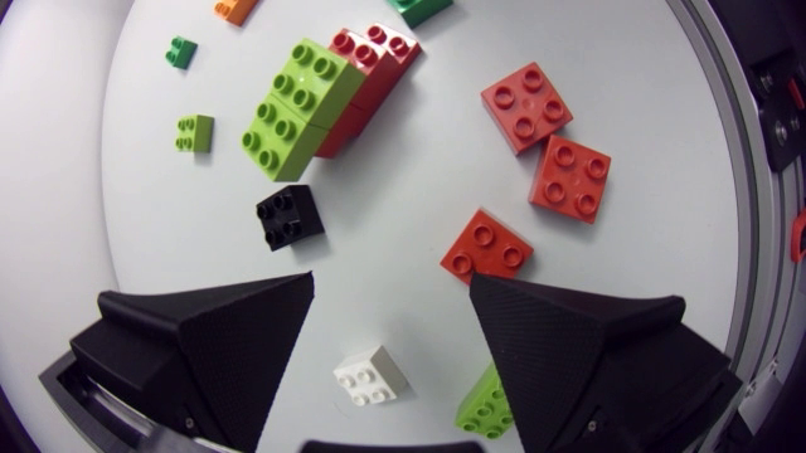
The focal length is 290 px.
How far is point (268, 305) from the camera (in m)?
0.078
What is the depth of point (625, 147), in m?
0.107
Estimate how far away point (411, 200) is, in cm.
15.0
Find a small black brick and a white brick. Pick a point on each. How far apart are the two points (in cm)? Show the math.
Small black brick: pixel (290, 217), depth: about 15.6 cm
White brick: pixel (372, 376), depth: about 14.4 cm
Difference across the image: about 10.3 cm
Depth difference = 15.6 - 14.4 = 1.2 cm
Distance = sqrt(difference across the image^2 + depth difference^2) = sqrt(10.3^2 + 1.2^2) = 10.4 cm
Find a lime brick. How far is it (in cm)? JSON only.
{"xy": [485, 405], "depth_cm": 12.0}
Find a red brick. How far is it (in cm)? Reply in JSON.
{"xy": [486, 247], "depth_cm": 11.9}
